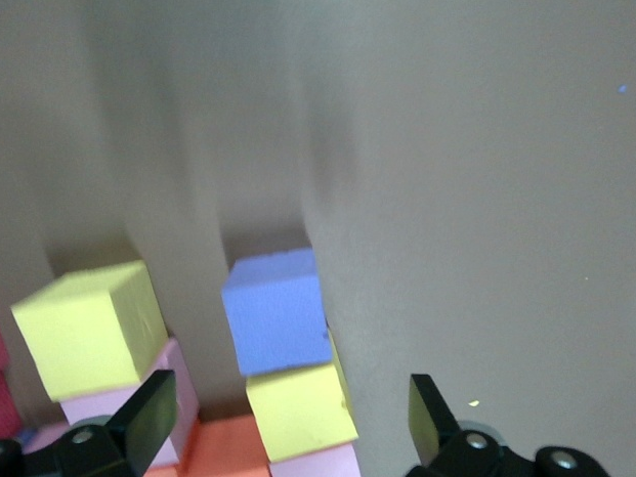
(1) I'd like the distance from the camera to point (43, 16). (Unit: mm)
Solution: 252 millimetres.
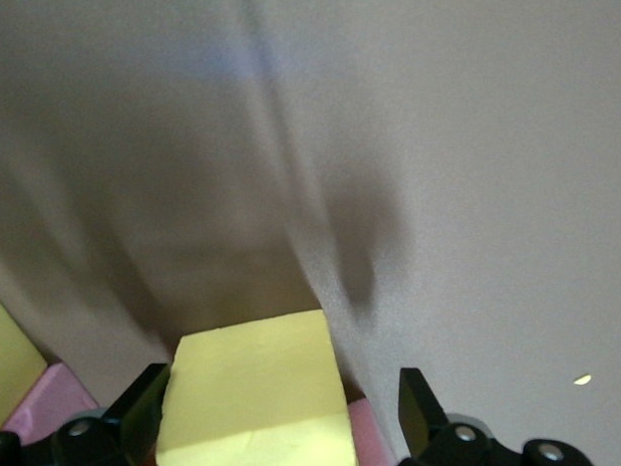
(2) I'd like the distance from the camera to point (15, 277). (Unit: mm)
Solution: 150 millimetres.
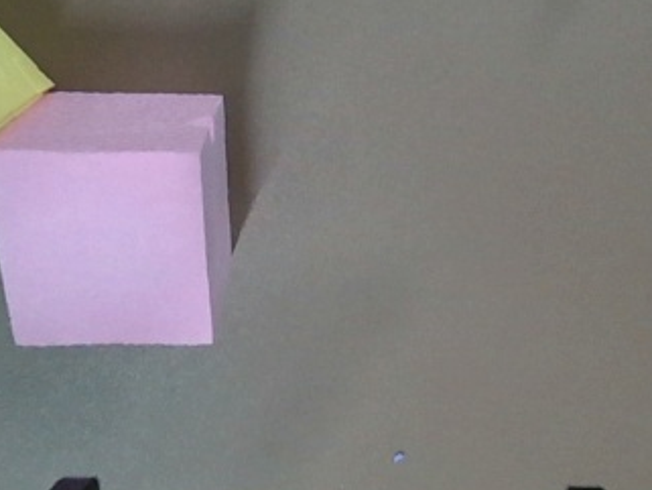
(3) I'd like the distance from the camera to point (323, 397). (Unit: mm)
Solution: 326 millimetres.
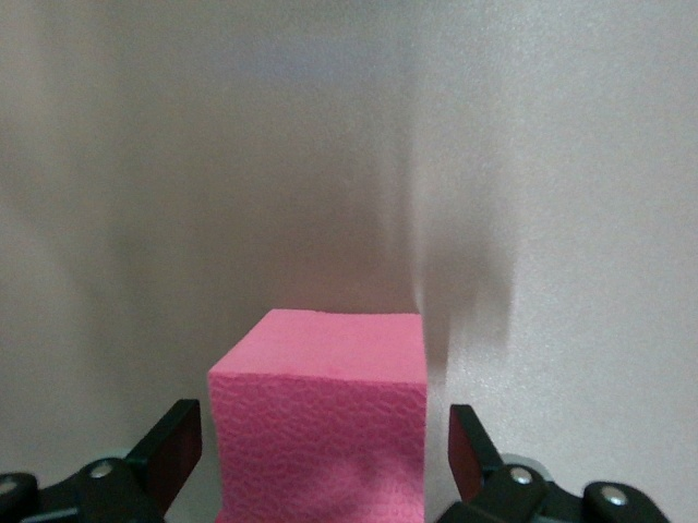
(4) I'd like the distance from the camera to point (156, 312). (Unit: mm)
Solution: 180 millimetres.
